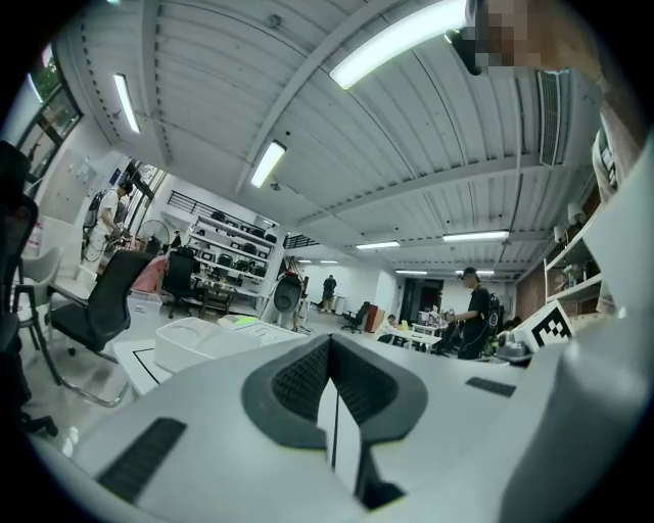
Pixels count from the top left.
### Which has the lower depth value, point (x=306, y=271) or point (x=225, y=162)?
Point (x=225, y=162).

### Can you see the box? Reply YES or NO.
YES.

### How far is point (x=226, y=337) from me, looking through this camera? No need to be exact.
0.4 meters.

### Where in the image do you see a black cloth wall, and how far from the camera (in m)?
Not in the image.

